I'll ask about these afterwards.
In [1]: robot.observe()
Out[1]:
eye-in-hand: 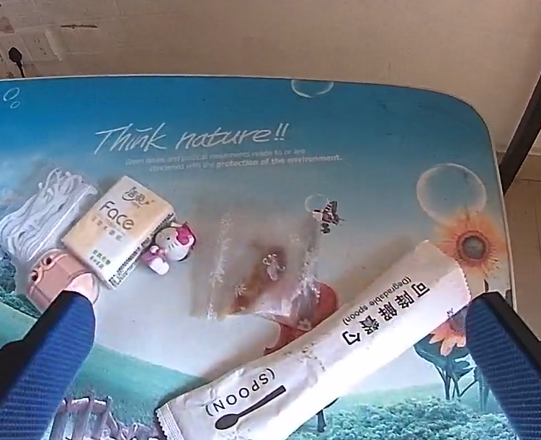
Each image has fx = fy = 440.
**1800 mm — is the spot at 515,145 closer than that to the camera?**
Yes

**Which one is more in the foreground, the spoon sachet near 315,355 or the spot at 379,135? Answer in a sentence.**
Pretty sure it's the spoon sachet near 315,355.

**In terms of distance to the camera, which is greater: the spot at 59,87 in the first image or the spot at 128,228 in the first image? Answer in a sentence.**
That would be the spot at 59,87 in the first image.

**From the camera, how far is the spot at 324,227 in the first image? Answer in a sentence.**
The camera is 288 mm from the spot at 324,227 in the first image.

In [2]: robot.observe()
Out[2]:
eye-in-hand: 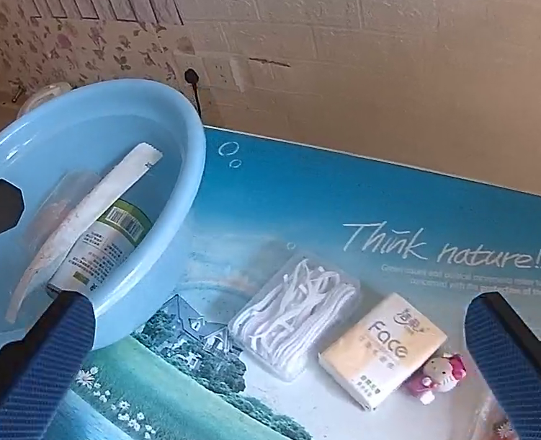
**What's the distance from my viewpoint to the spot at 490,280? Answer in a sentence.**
Its depth is about 289 mm.

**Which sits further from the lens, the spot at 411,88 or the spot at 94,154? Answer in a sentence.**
It's the spot at 411,88.

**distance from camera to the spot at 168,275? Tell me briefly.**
Close to 302 mm.

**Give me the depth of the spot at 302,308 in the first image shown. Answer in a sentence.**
The spot at 302,308 in the first image shown sits about 256 mm away.

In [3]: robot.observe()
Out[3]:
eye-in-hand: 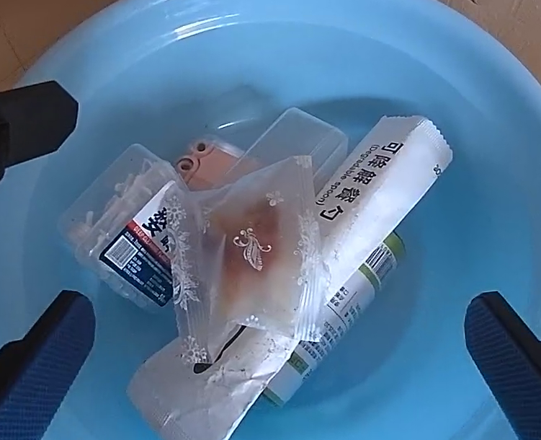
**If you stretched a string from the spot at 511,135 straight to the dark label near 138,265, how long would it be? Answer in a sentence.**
That's roughly 177 mm.

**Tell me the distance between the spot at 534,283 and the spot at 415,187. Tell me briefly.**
Around 72 mm, point to point.

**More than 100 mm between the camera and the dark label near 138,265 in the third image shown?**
Yes

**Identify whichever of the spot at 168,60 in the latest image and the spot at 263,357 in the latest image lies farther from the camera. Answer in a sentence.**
I'd go with the spot at 168,60 in the latest image.

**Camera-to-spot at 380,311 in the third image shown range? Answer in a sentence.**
I'd estimate 227 mm.

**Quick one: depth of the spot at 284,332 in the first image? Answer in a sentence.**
The depth is 253 mm.

